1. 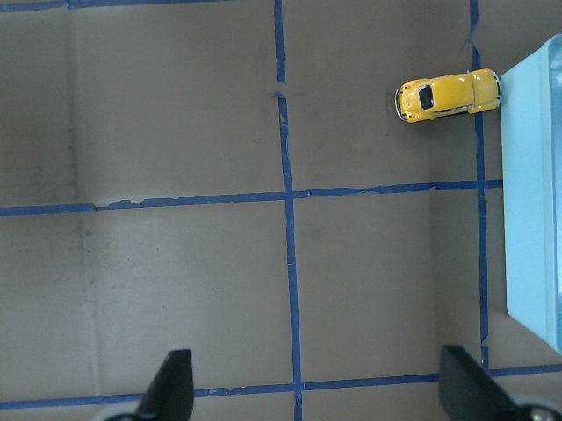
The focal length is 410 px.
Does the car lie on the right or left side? Right
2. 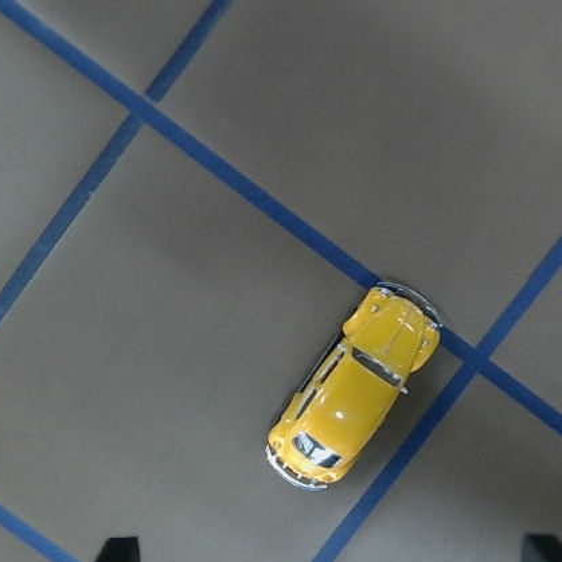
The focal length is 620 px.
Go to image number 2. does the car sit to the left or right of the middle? Right
